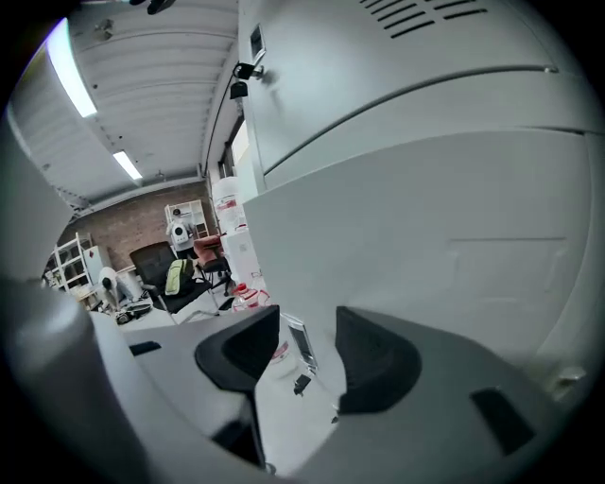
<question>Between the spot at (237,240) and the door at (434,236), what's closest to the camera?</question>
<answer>The door at (434,236).</answer>
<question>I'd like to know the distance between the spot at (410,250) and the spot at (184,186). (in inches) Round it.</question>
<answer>210 in.</answer>
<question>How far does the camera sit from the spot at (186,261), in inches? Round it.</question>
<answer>46 in.</answer>
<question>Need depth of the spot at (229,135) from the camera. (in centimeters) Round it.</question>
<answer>240 cm.</answer>
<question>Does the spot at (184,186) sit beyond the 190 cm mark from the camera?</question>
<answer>Yes.</answer>
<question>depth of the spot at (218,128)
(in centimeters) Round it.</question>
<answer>208 cm.</answer>
